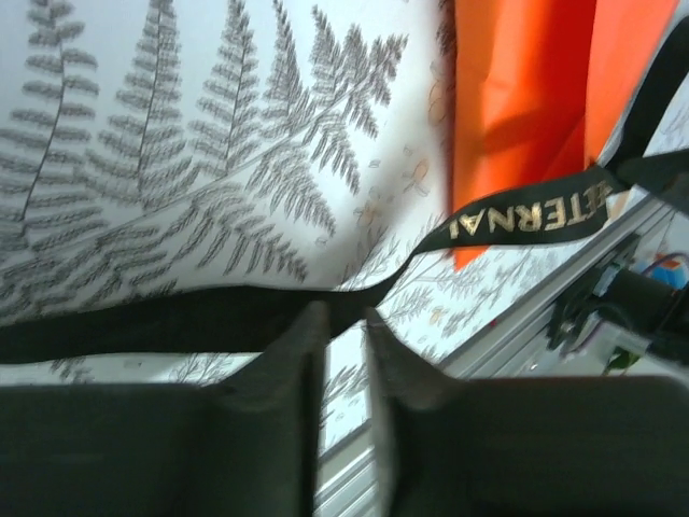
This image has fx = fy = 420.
As far as I can tell, the spot at pixel 215,183 is 11.8 cm from the camera.
Seen from the camera, the spot at pixel 341,240 lies at a depth of 16.3 cm.
From where the picture was taken, the spot at pixel 19,115 is about 8.4 cm away.
The scene depth at the spot at pixel 404,161 is 16.8 cm.
The difference in camera distance, the spot at pixel 346,167 minus the spot at pixel 36,135, is 6.2 cm.
Going straight from the spot at pixel 404,161 to the spot at pixel 36,135 covers 12.1 cm.
From the lens, the spot at pixel 393,494 is about 6.5 cm away.
